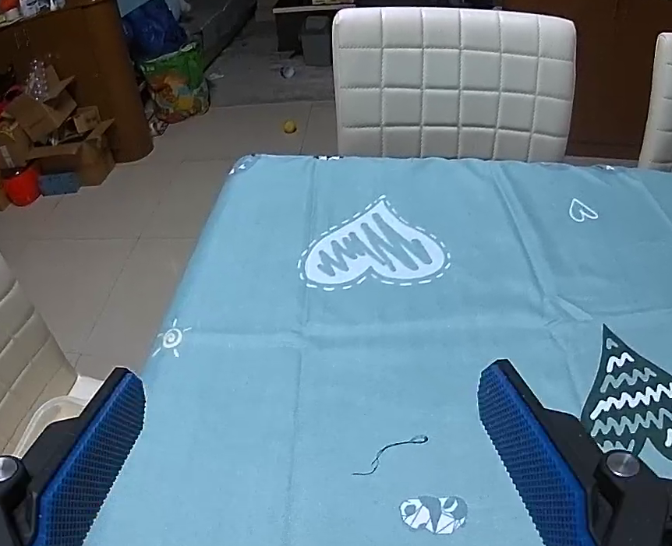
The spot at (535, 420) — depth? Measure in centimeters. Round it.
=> 9 centimeters, roughly.
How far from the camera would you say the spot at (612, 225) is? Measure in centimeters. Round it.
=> Maybe 55 centimeters.
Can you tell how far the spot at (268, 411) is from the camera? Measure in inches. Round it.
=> It's about 16 inches away.
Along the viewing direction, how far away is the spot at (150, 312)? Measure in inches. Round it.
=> Depth: 60 inches.
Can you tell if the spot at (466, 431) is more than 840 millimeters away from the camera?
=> no
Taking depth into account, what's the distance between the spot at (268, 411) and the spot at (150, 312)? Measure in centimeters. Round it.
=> Looks like 125 centimeters.
